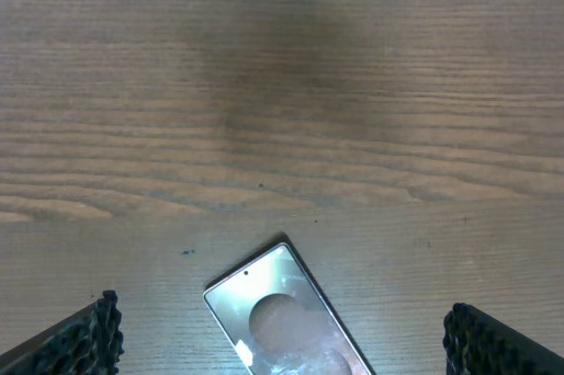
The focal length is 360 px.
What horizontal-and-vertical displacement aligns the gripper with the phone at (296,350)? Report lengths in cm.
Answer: 0.3 cm right and 15.6 cm down
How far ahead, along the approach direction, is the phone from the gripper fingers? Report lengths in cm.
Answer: 12.5 cm
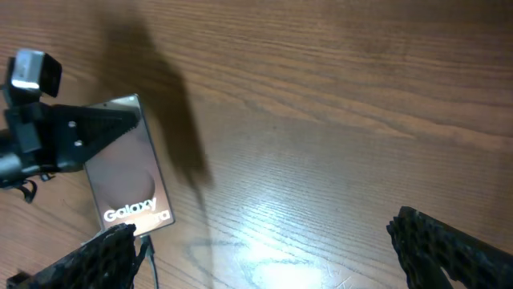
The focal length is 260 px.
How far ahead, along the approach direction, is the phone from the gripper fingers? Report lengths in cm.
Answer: 19.0 cm
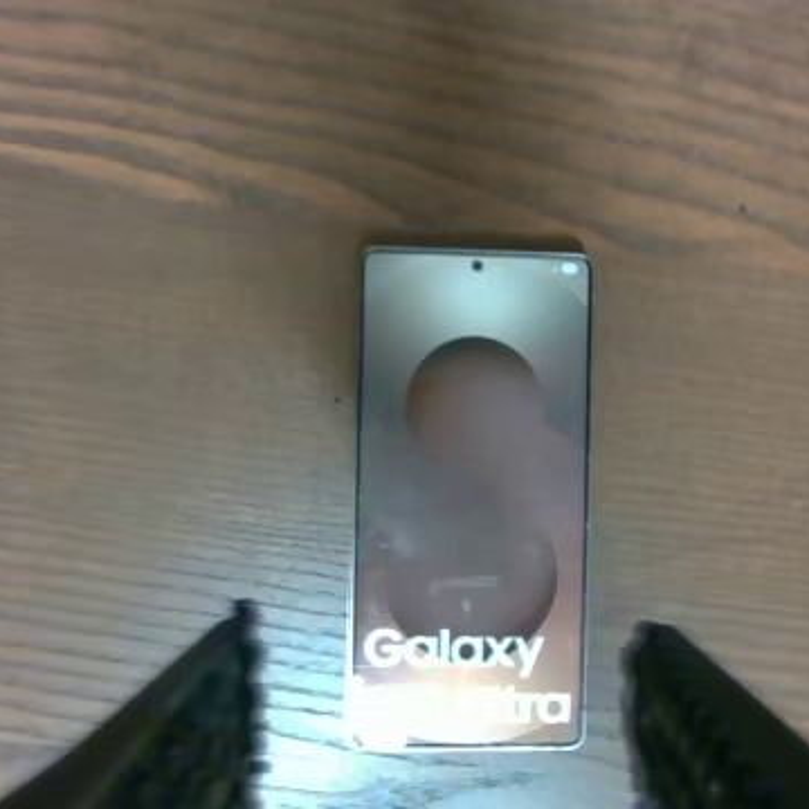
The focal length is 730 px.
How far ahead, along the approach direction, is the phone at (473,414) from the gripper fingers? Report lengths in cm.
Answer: 14.4 cm
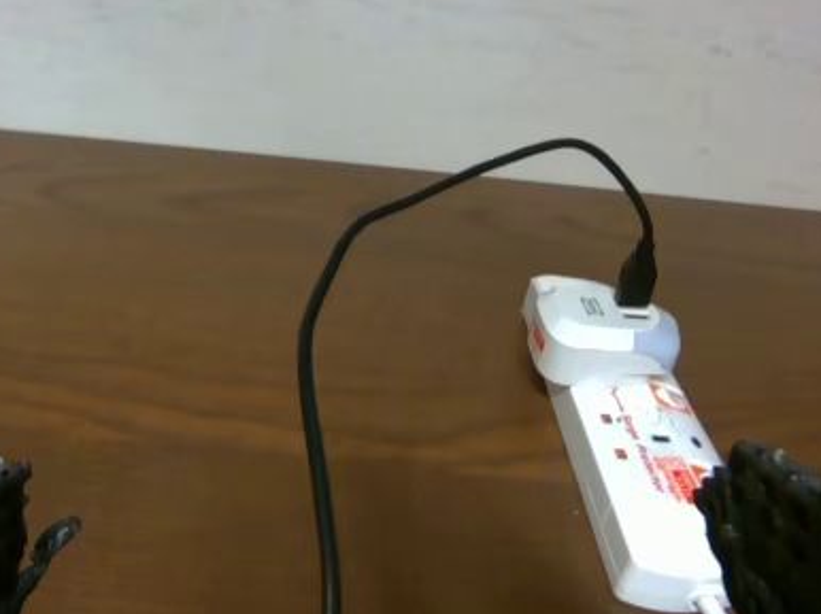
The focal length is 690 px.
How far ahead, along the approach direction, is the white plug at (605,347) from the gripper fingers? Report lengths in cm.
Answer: 22.1 cm
